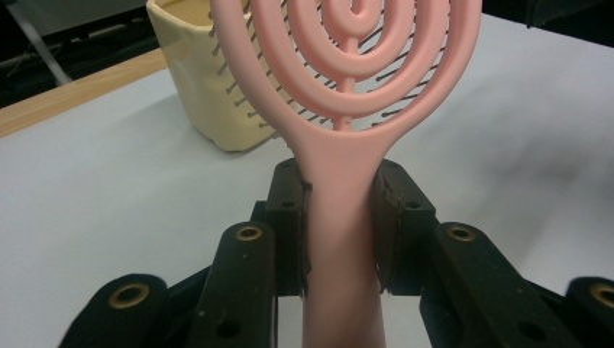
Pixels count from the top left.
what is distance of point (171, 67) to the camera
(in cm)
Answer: 24.2 cm
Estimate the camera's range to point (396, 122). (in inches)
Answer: 3.0 in
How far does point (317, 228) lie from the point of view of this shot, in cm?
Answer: 7.7 cm
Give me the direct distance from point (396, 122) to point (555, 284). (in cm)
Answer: 19.5 cm
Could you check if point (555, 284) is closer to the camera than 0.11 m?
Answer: no
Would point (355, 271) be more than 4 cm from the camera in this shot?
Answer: yes
